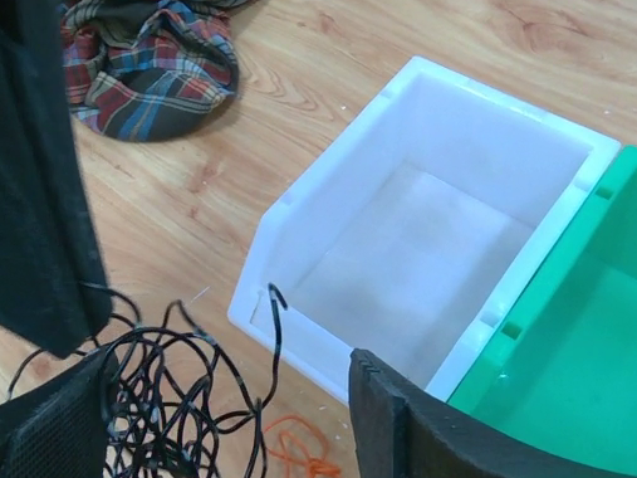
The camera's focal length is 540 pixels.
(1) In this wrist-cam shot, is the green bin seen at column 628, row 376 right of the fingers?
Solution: yep
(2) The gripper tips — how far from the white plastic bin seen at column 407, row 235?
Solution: Distance is 9.0 inches.
